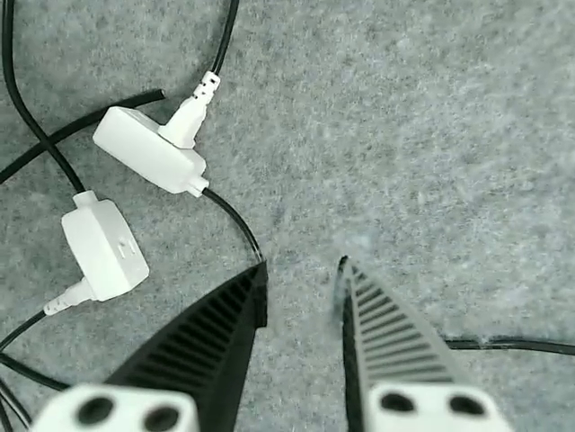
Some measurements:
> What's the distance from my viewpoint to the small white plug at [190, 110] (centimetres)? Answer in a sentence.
In this image, the depth of the small white plug at [190, 110] is roughly 19.1 centimetres.
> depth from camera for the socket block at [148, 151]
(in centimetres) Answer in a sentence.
The z-distance from the camera to the socket block at [148, 151] is 18.8 centimetres.
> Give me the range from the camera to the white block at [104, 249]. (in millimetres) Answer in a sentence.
In camera coordinates, the white block at [104, 249] has a depth of 203 millimetres.
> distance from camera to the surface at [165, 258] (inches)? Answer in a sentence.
The camera sees the surface at [165, 258] at a depth of 9.0 inches.
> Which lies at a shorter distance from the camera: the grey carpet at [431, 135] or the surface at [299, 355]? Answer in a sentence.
Between the surface at [299, 355] and the grey carpet at [431, 135], the nearer to the camera turns out to be the grey carpet at [431, 135].
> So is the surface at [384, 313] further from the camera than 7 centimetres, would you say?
Yes.
